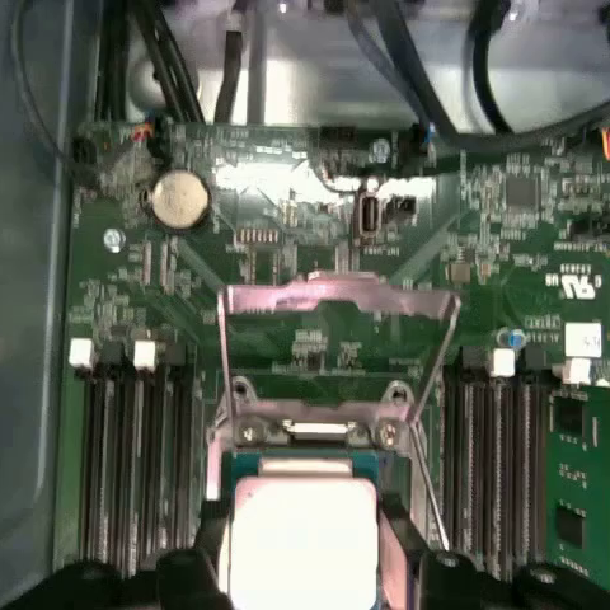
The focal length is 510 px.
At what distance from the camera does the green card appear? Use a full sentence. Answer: Judging by eye, the green card is 15.3 cm from the camera.
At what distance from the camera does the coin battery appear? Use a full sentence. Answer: Judging by eye, the coin battery is 19.7 cm from the camera.
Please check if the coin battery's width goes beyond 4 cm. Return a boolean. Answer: false
